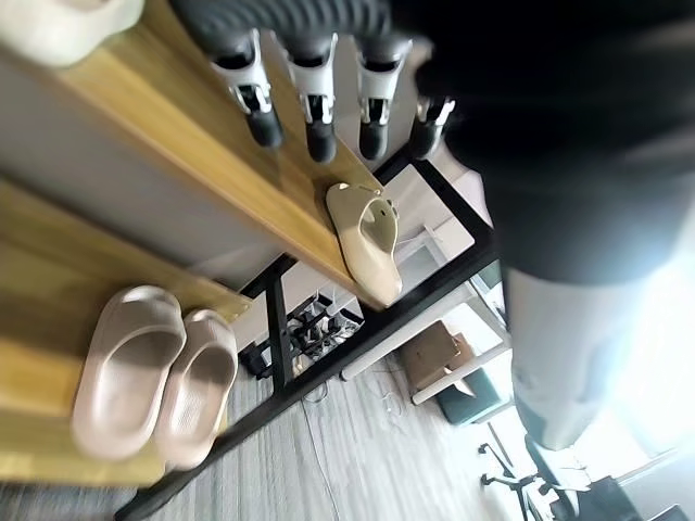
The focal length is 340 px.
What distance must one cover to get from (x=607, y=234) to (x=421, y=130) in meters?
0.121

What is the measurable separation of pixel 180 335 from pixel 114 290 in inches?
5.31

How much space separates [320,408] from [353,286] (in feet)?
3.554

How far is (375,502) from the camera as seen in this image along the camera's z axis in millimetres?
1302

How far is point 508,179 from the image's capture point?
0.217ft

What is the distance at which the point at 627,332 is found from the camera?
0.263 ft

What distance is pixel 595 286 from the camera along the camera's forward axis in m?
0.073

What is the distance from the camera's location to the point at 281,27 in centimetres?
8.6

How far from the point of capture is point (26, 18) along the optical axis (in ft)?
0.618

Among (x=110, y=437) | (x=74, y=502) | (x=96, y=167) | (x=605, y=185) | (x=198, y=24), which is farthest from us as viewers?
(x=74, y=502)

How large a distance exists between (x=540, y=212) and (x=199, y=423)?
22.44 inches

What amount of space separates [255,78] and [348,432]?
1.484 metres

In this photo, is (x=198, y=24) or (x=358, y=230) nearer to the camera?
(x=198, y=24)

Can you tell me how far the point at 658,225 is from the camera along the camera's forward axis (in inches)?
2.45

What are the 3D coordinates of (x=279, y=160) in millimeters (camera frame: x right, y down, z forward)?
(-94, -153, 431)

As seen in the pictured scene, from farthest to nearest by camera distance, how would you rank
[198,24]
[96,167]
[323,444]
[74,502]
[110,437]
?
[323,444]
[74,502]
[96,167]
[110,437]
[198,24]

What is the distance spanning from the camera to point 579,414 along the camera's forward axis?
105 mm

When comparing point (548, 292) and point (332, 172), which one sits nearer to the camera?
point (548, 292)

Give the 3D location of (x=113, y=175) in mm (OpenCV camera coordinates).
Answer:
(-369, -161, 521)

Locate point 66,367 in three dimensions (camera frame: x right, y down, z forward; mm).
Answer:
(-374, 114, 442)

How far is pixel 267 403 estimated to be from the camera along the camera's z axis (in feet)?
1.616

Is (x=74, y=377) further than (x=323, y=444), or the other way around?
(x=323, y=444)

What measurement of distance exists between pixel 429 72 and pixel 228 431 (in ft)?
1.855
